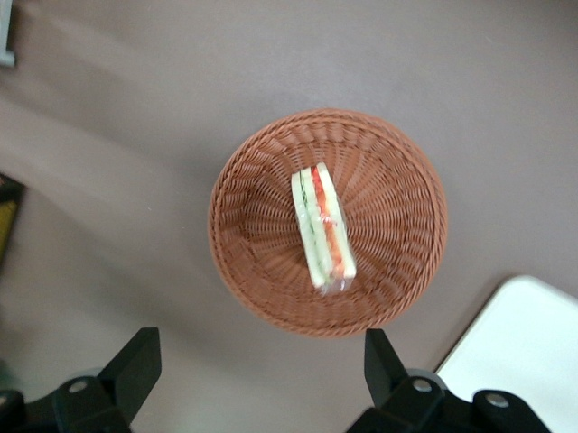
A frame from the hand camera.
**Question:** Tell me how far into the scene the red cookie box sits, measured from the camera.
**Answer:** I don't see the red cookie box anywhere in the frame.

**Question:** What is the depth value of the tray located at (533,356)?
**Answer:** Maybe 20.4 in.

**Question:** depth check: the surface at (41,32) beyond the surface at (146,380)? Return a boolean.
**Answer:** true

**Question:** Find the basket and give the pixel.
**Answer:** (242,262)

**Question:** Give the pixel coordinates of the sandwich.
**Answer:** (322,225)

